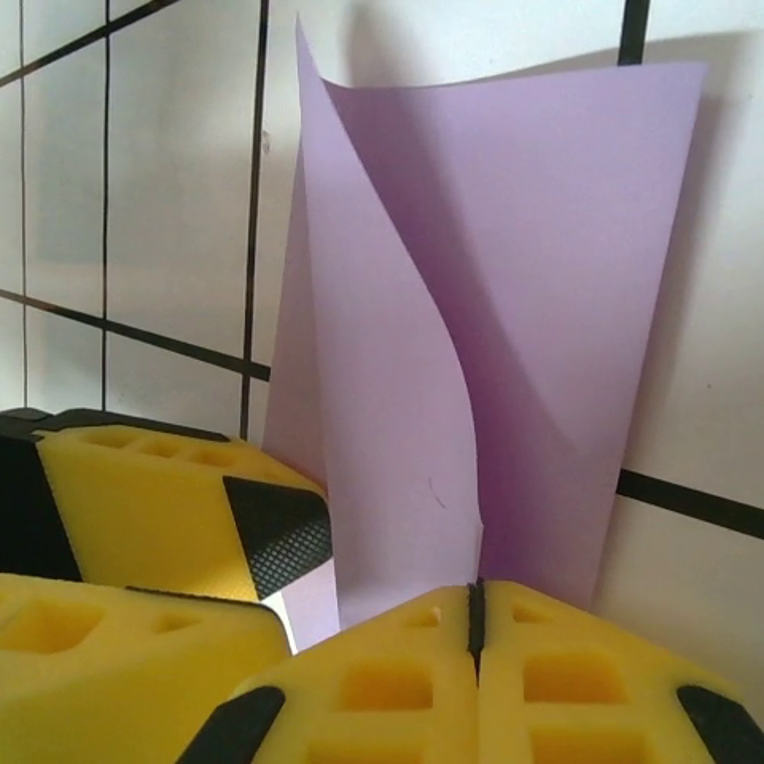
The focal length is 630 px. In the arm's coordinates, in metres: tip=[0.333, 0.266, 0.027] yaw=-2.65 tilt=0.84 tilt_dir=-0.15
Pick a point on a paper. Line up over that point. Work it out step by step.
Paper: pixel (481, 223)
Spot straight below the gripper: (539, 594)
Offset right in the picture: about -0.009 m
Offset up in the picture: about 0.062 m
Picture right, in the arm's axes = (cos(yaw), sin(yaw)) = (cos(-2.65), sin(-2.65)) = (-0.882, -0.472)
Picture up, in the arm's axes = (-sin(yaw), cos(yaw)) = (0.472, -0.882)
Move = offset right * picture right + offset up * picture up = -0.009 * (-0.882, -0.472) + 0.062 * (0.472, -0.882) = (0.037, -0.050) m
Target = tip + move = (0.333, 0.266) + (0.037, -0.050) = (0.370, 0.216) m
Length of the move = sqrt(0.037^2 + (-0.050)^2) = 0.062 m
Lined up already (within 0.02 m)? 0.062 >= 0.02, so no
